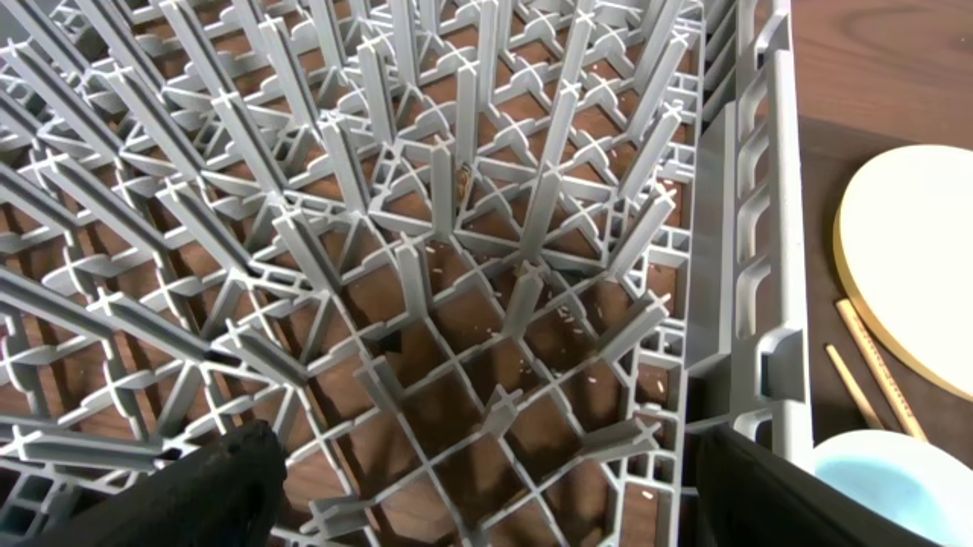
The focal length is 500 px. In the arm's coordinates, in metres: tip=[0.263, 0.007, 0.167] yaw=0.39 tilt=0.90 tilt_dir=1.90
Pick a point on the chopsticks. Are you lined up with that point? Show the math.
Chopsticks: pixel (877, 369)
Where the gripper would land if it went straight down: (459, 485)
Error right in the picture ≈ 0.243 m
Error up in the picture ≈ 0.065 m
Picture right, in the arm's axes = (cos(yaw), sin(yaw)) = (cos(0.39), sin(0.39)) = (0.925, 0.380)
Picture up, in the arm's axes = (-sin(yaw), cos(yaw)) = (-0.380, 0.925)
Move = error right × picture right + error up × picture up = 0.243 × (0.925, 0.380) + 0.065 × (-0.380, 0.925) = (0.200, 0.152) m
New position = tip + move = (0.263, 0.007) + (0.200, 0.152) = (0.463, 0.159) m
Distance to move = √(0.200² + 0.152²) = 0.251 m
Lined up (within 0.02 m)? 0.251 ≥ 0.02, so no
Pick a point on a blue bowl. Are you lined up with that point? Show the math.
Blue bowl: pixel (890, 479)
Where the gripper would land if it went straight down: (459, 485)
Error right in the picture ≈ 0.204 m
Error up in the picture ≈ 0.004 m
Picture right, in the arm's axes = (cos(yaw), sin(yaw)) = (cos(0.39), sin(0.39)) = (0.925, 0.380)
Picture up, in the arm's axes = (-sin(yaw), cos(yaw)) = (-0.380, 0.925)
Move = error right × picture right + error up × picture up = 0.204 × (0.925, 0.380) + 0.004 × (-0.380, 0.925) = (0.187, 0.081) m
New position = tip + move = (0.263, 0.007) + (0.187, 0.081) = (0.450, 0.088) m
Distance to move = √(0.187² + 0.081²) = 0.204 m
Lined up (within 0.02 m)? 0.204 ≥ 0.02, so no
